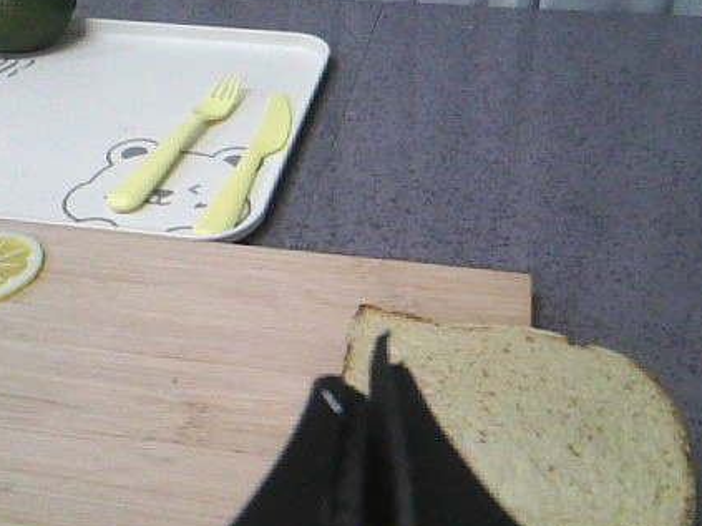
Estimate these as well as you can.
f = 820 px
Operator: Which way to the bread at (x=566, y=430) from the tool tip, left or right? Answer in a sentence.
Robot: Relative to the end effector, the bread at (x=566, y=430) falls on the right.
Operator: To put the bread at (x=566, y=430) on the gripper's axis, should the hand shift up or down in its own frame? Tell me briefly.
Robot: Go down.
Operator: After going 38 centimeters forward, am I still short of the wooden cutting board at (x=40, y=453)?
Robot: nope
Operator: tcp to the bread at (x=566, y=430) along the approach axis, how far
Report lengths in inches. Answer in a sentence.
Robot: In the gripper's forward direction, the gap from the tips to the bread at (x=566, y=430) measures 7.0 inches.
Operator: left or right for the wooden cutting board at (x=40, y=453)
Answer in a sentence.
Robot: The wooden cutting board at (x=40, y=453) is positioned to the gripper's left.
